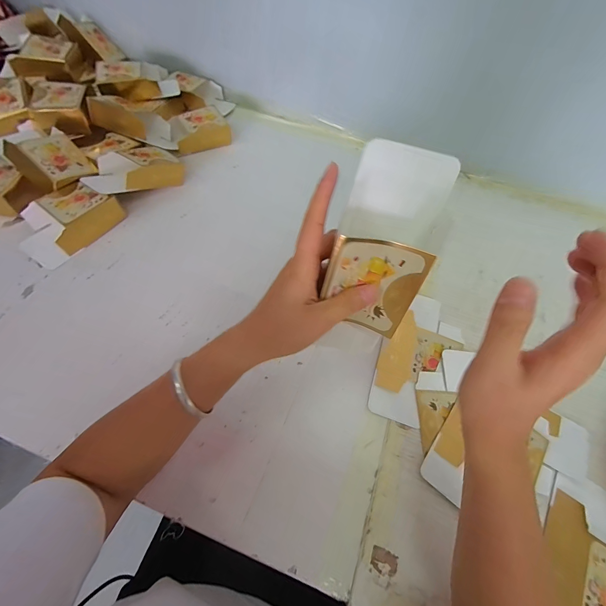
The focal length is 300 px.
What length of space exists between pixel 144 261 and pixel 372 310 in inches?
14.52

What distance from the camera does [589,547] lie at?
311 mm

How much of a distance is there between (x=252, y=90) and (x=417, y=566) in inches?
32.86

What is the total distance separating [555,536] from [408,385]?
0.199 m

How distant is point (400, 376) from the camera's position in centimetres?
38.6

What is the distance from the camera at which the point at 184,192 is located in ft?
1.723

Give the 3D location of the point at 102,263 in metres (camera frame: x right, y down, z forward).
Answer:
(-0.294, -0.057, 0.442)

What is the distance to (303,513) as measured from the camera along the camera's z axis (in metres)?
0.314

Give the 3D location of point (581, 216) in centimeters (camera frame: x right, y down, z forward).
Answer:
(54.1, -16.7, 58.4)

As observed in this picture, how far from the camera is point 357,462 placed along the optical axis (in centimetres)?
34.0

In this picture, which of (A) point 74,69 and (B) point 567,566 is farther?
(A) point 74,69

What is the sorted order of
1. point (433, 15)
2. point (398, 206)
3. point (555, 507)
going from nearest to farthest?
point (398, 206)
point (555, 507)
point (433, 15)

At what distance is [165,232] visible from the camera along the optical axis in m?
0.483

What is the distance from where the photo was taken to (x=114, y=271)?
441 millimetres

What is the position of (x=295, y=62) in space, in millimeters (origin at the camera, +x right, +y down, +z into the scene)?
(-15, -468, 585)

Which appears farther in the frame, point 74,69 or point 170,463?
point 74,69

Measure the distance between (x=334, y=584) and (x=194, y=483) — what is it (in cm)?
16.6

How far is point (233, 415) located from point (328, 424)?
112 millimetres

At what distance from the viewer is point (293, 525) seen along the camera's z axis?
0.309 metres

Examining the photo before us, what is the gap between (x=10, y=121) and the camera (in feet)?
1.725

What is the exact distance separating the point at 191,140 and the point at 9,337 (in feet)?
1.382

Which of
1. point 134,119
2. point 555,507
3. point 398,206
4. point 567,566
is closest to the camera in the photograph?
point 398,206

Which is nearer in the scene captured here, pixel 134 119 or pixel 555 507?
pixel 555 507
